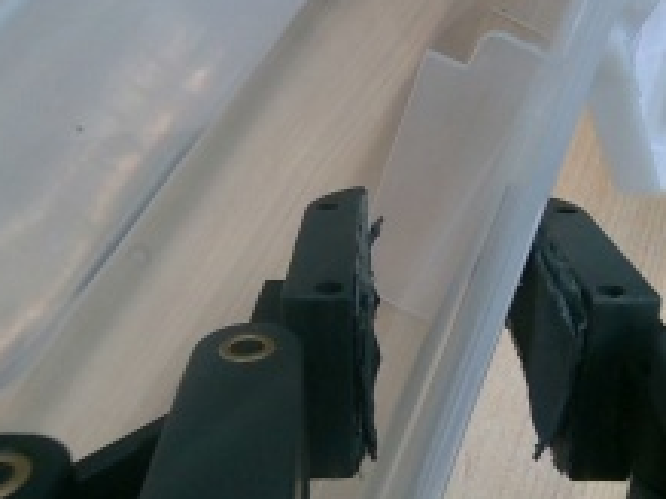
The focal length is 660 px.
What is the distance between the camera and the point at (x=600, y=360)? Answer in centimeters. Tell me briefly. Estimated at 7.4 centimetres.
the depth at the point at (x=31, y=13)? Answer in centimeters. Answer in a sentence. The point at (x=31, y=13) sits about 21.3 centimetres away.
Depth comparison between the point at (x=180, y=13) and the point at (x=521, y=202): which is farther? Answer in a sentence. The point at (x=180, y=13) is farther.
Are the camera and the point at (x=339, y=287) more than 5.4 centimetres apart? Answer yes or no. yes
